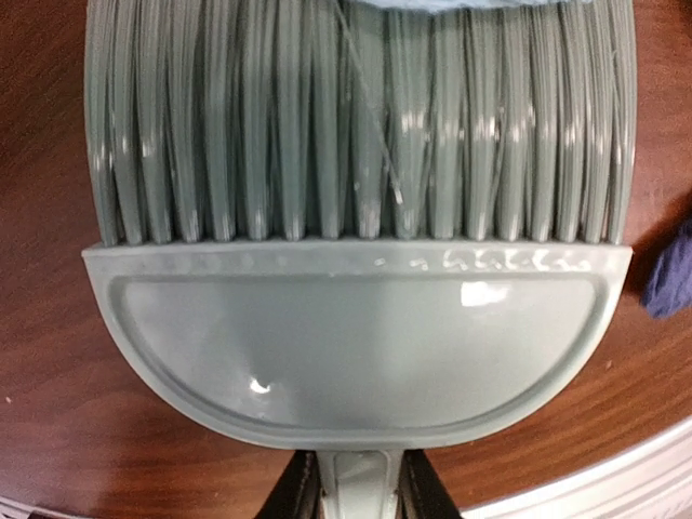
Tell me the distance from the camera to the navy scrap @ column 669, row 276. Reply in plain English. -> About 7cm from the camera.
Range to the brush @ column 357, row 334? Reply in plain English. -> It's roughly 7cm from the lens.
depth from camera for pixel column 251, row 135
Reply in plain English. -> Close to 6cm.
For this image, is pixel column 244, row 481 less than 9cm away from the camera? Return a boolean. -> false
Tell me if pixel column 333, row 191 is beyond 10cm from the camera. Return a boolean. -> false
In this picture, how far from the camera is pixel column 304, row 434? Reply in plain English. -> About 8cm from the camera.
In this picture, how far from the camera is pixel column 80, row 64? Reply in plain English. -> 6cm, roughly.
